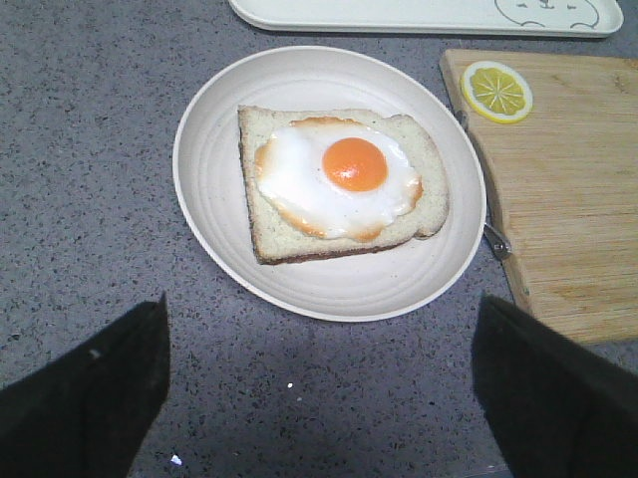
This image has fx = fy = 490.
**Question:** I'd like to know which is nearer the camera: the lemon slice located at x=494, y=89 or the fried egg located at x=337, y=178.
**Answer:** the fried egg

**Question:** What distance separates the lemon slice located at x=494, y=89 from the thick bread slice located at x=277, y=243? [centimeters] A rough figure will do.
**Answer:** 22 centimeters

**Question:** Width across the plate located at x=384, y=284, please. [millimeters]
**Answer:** 196 millimeters

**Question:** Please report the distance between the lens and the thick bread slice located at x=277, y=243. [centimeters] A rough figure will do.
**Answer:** 28 centimeters

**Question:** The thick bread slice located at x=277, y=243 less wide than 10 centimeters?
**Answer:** no

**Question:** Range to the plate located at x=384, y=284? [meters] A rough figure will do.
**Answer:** 0.30 meters

